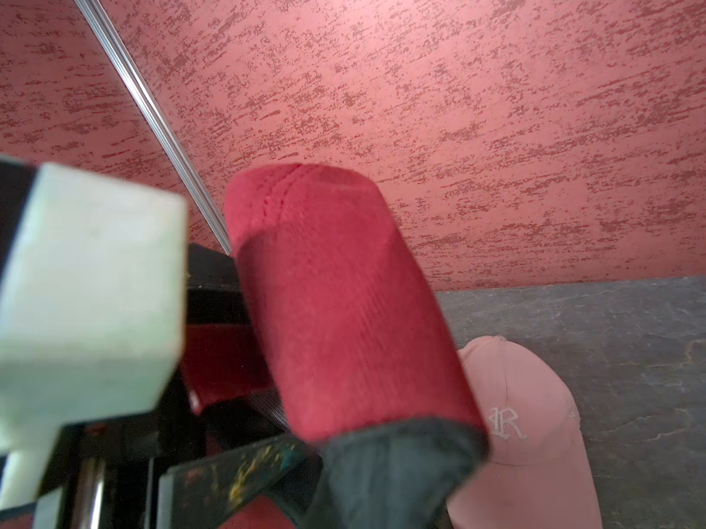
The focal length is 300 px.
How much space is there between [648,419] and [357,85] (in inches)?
24.83

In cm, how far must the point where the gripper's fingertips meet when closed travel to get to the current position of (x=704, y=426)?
47.5

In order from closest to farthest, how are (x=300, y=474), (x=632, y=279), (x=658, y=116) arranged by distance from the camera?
(x=300, y=474) → (x=658, y=116) → (x=632, y=279)

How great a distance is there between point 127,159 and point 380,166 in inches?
25.26

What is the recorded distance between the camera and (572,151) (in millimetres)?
452

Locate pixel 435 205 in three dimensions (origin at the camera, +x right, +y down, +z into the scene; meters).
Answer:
(0.171, -0.115, 0.601)

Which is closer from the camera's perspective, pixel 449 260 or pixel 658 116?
pixel 658 116

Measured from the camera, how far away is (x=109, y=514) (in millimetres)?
90

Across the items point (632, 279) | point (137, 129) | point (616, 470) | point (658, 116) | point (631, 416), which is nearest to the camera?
point (616, 470)

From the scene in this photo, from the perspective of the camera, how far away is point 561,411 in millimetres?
338

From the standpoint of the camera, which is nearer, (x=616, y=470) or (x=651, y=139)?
(x=616, y=470)

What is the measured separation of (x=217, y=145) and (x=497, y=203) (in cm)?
68.9

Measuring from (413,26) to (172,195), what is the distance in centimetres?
53.9

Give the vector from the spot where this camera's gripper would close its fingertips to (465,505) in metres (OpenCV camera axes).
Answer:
(0.112, 0.185, 0.212)

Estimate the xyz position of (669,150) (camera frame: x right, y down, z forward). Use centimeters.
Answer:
(45.8, -15.4, 40.2)

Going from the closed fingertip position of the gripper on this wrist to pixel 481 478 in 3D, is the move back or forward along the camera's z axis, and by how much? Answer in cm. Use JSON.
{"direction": "back", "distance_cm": 1.8}

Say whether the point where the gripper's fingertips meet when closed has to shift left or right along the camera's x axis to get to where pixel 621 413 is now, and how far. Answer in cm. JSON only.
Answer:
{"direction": "right", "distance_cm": 33.8}

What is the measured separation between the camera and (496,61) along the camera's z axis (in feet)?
1.426

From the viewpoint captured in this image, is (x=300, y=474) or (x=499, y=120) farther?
(x=499, y=120)

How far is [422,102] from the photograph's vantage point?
1.669ft

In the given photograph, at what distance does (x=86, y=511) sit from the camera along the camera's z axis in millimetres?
87

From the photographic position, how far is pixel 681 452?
0.315m

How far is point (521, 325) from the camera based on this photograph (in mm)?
534

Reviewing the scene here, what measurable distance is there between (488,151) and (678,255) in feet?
1.145

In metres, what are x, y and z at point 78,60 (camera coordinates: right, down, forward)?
(-0.619, -0.432, 0.696)

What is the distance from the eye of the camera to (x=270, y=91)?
0.628 metres

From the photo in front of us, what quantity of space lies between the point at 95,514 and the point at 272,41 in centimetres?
67.3
